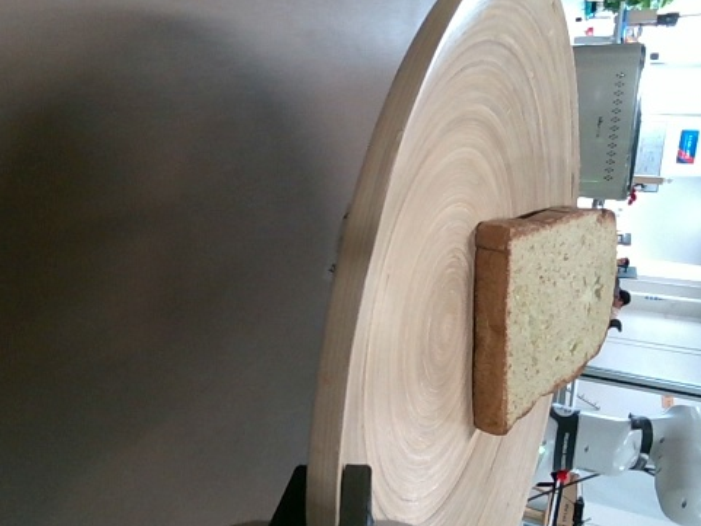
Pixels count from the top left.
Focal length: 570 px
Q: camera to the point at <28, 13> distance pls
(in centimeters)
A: Estimated at 17.2 centimeters.
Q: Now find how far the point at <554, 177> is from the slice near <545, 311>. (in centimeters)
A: About 7.1 centimeters, straight-line.
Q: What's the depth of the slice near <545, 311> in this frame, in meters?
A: Close to 0.254 meters.
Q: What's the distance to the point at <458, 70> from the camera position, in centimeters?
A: The camera is 18.7 centimeters from the point at <458, 70>.
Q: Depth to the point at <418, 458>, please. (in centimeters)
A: Roughly 20.6 centimeters from the viewpoint.
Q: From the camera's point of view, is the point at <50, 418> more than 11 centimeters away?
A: yes
